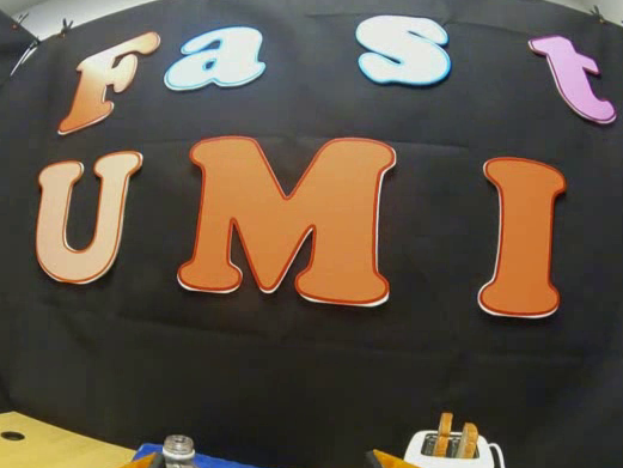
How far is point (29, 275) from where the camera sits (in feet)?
2.038

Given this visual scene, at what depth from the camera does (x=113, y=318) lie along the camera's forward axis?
0.595 m

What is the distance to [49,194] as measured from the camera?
26.54 inches

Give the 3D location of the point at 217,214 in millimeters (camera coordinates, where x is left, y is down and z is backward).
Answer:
(155, -38, -617)

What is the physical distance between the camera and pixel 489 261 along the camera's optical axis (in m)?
0.555

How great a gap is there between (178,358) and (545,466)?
0.692 metres

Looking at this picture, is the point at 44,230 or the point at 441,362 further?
the point at 44,230

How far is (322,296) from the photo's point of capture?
565 millimetres

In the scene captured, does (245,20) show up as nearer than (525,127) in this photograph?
No

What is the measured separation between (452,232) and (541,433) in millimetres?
414

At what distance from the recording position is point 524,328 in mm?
519

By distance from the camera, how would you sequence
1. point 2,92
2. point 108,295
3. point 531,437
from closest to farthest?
point 531,437, point 108,295, point 2,92

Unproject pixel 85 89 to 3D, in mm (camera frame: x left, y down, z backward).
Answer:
(535, -439, -769)

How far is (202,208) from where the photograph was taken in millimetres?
624

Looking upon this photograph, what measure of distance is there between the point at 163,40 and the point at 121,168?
1.450 feet

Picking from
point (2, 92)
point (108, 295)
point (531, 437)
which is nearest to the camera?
point (531, 437)

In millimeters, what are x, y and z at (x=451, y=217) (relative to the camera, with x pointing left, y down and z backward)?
(-224, -36, -583)

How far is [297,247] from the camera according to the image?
0.589m

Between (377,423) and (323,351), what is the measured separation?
0.160 meters

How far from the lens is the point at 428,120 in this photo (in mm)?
649

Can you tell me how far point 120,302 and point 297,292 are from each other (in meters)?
0.318

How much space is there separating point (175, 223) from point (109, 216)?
0.146 metres

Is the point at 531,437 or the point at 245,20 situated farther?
the point at 245,20
